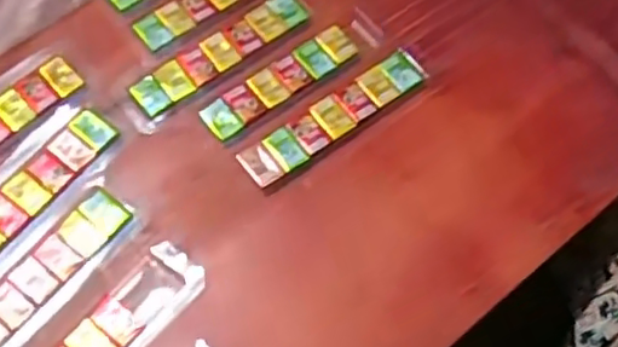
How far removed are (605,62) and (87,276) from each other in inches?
12.93

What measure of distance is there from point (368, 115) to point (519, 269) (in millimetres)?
120

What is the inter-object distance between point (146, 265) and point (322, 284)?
94 millimetres

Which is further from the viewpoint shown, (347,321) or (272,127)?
(272,127)

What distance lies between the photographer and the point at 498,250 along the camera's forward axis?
0.414m

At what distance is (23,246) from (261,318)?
0.135 meters

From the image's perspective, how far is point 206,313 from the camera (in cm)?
39.3

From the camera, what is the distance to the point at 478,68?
1.524 ft

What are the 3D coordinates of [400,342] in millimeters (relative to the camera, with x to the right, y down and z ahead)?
(47, 87, 392)

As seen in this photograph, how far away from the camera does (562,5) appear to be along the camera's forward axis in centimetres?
48.3

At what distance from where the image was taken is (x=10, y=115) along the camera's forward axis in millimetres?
442

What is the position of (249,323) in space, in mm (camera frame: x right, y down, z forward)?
(-31, 78, 394)

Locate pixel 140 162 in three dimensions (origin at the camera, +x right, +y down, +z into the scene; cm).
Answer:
(-9.6, -0.6, 43.1)

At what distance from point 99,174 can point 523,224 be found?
0.237m

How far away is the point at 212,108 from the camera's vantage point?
0.443 m

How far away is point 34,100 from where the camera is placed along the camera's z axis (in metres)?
0.444

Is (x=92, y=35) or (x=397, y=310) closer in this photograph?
(x=397, y=310)

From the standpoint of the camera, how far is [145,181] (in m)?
0.430

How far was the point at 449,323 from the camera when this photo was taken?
1.296 ft

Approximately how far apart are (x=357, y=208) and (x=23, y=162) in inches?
7.52

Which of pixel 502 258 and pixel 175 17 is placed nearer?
pixel 502 258
